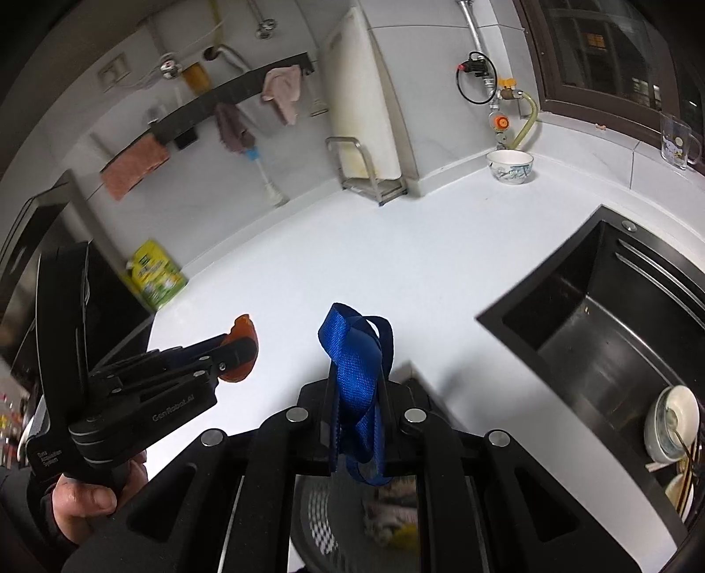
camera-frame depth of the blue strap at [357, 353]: 10.1 centimeters
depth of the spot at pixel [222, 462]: 5.7 centimeters
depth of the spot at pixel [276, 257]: 57.7 centimeters
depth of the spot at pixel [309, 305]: 42.5 centimeters
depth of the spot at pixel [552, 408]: 19.8 centimeters
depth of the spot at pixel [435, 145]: 52.4 centimeters
